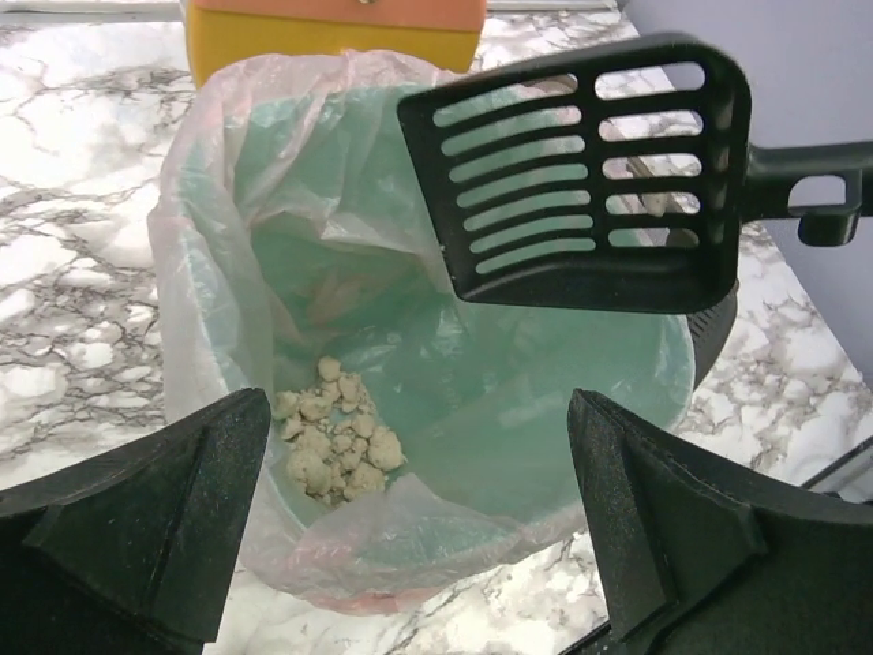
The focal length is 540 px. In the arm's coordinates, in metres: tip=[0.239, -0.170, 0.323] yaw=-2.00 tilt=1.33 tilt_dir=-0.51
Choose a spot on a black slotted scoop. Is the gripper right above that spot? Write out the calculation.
Black slotted scoop: pixel (587, 191)
Where the gripper would land: (305, 521)
Error right in the picture: about 0.066 m
Error up in the picture: about 0.093 m
Picture right, in the arm's axes = (cos(yaw), sin(yaw)) = (cos(-2.00), sin(-2.00)) = (-0.416, -0.909)
Picture up, in the arm's axes = (-sin(yaw), cos(yaw)) = (0.909, -0.416)
Move = error right * picture right + error up * picture up = 0.066 * (-0.416, -0.909) + 0.093 * (0.909, -0.416) = (0.057, -0.099) m
New position = tip + move = (0.239, -0.170) + (0.057, -0.099) = (0.296, -0.269) m
Length of the move = sqrt(0.057^2 + (-0.099)^2) = 0.114 m
Lined up (within 0.02 m)? 0.114 >= 0.02, so no
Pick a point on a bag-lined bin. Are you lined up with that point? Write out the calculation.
Bag-lined bin: pixel (532, 396)
Where the gripper would land: (305, 521)
Error right in the picture: about 0.120 m
Error up in the picture: about 0.066 m
Picture right, in the arm's axes = (cos(yaw), sin(yaw)) = (cos(-2.00), sin(-2.00)) = (-0.416, -0.909)
Picture up, in the arm's axes = (-sin(yaw), cos(yaw)) = (0.909, -0.416)
Move = error right * picture right + error up * picture up = 0.120 * (-0.416, -0.909) + 0.066 * (0.909, -0.416) = (0.010, -0.137) m
New position = tip + move = (0.239, -0.170) + (0.010, -0.137) = (0.249, -0.307) m
Length of the move = sqrt(0.010^2 + (-0.137)^2) = 0.137 m
Lined up (within 0.02 m)? 0.137 >= 0.02, so no
